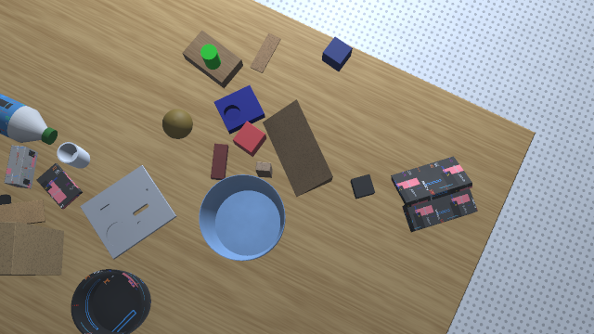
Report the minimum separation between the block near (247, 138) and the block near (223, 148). around 0.012 meters
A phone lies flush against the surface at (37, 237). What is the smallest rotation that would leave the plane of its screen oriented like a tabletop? around 90 deg
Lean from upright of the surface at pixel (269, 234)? around 90 deg
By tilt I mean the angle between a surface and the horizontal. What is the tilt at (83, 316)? around 87 deg
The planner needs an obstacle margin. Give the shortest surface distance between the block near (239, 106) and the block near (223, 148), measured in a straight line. around 0.024 meters
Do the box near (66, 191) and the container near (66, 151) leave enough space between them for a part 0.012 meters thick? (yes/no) yes
